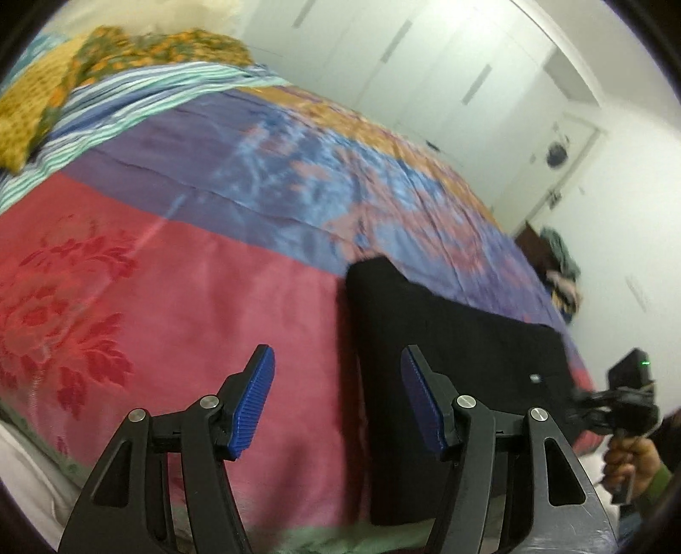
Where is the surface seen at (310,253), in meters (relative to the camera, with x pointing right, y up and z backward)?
(-0.029, 0.033, -0.294)

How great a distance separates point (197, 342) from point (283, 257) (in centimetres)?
13.2

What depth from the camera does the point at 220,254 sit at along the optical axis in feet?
0.750

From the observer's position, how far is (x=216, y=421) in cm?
6.8

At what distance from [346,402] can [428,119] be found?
2.355 meters

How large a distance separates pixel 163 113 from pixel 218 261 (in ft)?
1.328

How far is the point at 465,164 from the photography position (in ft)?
6.909

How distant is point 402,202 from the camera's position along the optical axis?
536 mm

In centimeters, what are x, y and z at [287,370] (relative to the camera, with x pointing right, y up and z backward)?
(-3.7, -6.5, -18.3)

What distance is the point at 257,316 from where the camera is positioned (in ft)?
0.669

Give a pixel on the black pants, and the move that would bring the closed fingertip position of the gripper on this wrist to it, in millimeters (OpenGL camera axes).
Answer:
(447, 362), offset (98, -37, -82)

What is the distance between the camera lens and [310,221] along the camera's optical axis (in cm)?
33.6

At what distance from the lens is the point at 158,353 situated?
140mm

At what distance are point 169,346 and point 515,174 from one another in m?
3.224

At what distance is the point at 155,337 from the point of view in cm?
14.6

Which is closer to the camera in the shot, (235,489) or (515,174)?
(235,489)

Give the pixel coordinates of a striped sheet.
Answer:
(141, 98)

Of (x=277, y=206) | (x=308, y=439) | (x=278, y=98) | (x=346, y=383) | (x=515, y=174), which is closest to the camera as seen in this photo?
(x=308, y=439)

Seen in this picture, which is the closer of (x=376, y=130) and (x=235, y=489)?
(x=235, y=489)
